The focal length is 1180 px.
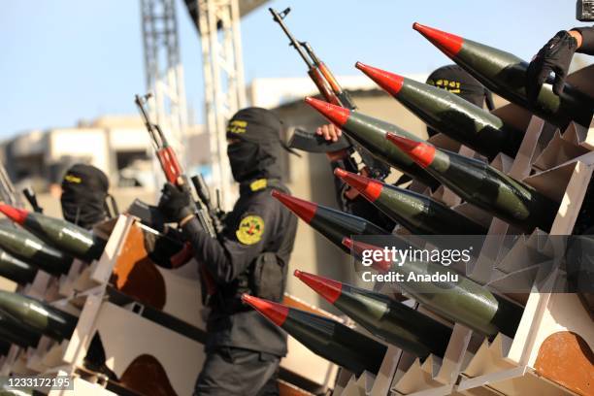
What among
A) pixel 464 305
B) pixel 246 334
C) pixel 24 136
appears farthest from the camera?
pixel 24 136

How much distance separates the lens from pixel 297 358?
8.23m

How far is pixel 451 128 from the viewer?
586 cm

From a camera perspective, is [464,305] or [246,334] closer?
[464,305]

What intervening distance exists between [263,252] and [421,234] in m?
1.69

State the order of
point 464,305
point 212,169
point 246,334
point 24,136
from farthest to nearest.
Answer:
point 24,136
point 212,169
point 246,334
point 464,305

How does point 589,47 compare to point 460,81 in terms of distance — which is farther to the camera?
point 460,81

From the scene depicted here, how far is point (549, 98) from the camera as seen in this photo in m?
5.64

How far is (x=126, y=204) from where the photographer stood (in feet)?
83.8

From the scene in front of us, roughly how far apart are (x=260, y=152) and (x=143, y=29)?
14.2 m

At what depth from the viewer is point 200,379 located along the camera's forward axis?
7203 mm

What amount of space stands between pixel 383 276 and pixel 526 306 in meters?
0.69

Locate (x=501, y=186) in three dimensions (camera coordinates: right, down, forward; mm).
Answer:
(970, -53, 5609)

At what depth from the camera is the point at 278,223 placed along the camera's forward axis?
24.5ft

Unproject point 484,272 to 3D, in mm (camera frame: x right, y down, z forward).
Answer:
(916, 362, 5766)

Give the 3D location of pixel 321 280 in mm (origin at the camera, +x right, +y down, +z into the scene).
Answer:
(120, 402, 5719)

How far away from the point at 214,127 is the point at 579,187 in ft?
38.2

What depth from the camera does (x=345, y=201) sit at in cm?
772

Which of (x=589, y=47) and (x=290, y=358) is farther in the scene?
(x=290, y=358)

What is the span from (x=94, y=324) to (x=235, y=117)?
1692 mm

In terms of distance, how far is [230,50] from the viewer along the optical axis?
16688 mm

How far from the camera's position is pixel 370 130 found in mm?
5840

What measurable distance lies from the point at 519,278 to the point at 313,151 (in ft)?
8.60
